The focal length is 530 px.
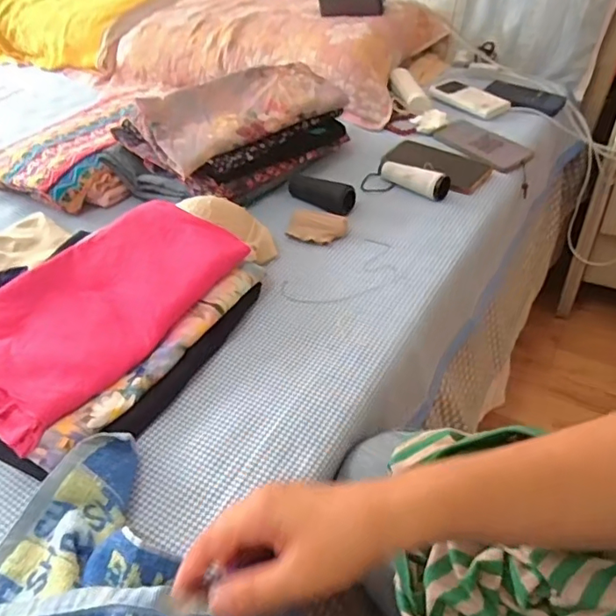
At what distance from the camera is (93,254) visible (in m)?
0.610

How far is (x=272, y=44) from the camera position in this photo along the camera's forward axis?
40.52 inches

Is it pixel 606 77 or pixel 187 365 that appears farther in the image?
pixel 606 77

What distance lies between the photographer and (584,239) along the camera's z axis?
1.121m

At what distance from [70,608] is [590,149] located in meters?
1.080

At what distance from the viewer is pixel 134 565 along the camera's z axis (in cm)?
36.5

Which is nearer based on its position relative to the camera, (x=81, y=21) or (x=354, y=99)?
(x=354, y=99)

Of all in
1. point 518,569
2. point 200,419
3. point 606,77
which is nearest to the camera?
point 518,569

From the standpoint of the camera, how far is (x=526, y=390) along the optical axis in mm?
1134

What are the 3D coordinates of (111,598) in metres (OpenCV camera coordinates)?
(-0.125, 0.184, 0.337)

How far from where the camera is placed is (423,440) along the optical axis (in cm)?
46.7

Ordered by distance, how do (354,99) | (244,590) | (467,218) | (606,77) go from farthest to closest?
(606,77) → (354,99) → (467,218) → (244,590)

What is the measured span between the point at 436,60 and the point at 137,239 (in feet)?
2.824

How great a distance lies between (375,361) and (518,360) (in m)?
0.745

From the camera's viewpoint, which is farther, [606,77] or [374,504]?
[606,77]

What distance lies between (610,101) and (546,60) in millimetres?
177

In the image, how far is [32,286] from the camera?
0.578 meters

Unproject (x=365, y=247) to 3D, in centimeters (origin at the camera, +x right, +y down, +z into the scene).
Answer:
(7.7, -8.1, 70.7)

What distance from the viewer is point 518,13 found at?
1055 millimetres

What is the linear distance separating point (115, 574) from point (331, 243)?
467mm

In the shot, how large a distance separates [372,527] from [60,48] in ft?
4.521

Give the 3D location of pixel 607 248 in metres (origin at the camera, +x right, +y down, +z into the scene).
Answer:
(0.628, -0.124, 1.112)

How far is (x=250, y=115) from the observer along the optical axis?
0.771m
